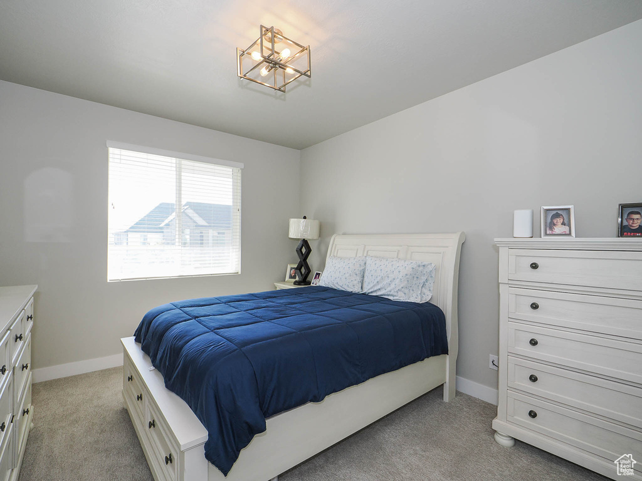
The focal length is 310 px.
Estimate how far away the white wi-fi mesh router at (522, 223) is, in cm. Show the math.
Opposite edges: (523, 209), (523, 237)
Physical size ≈ 19.1 cm
Size in pixels = 237 - 209 = 28 px
Distance from the camera = focal length × physical size / size in pixels = 310 × 19.1 / 28 = 211.5 cm
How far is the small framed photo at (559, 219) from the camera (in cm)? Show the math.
Opposite edges: (540, 221), (574, 221)
Physical size ≈ 21.6 cm
Size in pixels = 574 - 540 = 34 px
Distance from the camera = focal length × physical size / size in pixels = 310 × 21.6 / 34 = 196.9 cm
